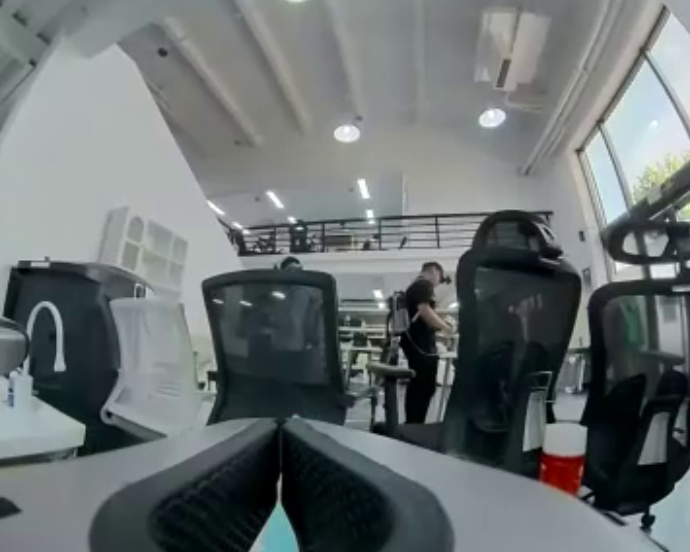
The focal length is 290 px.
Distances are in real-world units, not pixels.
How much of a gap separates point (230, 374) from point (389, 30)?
5.436 metres

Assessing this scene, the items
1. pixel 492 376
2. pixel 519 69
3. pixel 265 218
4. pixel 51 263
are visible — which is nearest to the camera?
pixel 492 376

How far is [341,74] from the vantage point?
522.7 cm

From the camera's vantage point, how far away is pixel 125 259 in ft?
7.405

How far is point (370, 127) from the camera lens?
6.223 m

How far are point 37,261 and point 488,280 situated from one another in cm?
169.7

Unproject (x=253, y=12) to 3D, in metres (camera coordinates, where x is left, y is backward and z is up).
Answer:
(1.293, -3.750, 4.435)

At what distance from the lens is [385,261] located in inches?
225.21

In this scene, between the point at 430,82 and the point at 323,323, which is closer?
the point at 323,323

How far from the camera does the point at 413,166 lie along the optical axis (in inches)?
237.42

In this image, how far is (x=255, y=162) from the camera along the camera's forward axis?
6.709m

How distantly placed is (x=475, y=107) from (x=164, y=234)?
5.970m

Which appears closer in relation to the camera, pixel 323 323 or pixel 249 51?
pixel 323 323

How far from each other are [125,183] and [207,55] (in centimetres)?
404.8

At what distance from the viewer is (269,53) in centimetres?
456.3

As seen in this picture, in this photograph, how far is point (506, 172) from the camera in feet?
18.201

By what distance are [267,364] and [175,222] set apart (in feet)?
10.420

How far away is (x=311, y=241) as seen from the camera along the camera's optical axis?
6531mm

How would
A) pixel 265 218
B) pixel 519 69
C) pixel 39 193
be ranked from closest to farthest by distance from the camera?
1. pixel 39 193
2. pixel 519 69
3. pixel 265 218

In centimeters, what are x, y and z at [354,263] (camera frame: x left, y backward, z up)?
(-19.5, -578.9, 24.8)

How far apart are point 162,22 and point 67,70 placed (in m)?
4.399

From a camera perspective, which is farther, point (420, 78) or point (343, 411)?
point (420, 78)

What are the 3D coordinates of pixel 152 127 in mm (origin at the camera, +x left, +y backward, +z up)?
(2248, -2819, 1848)
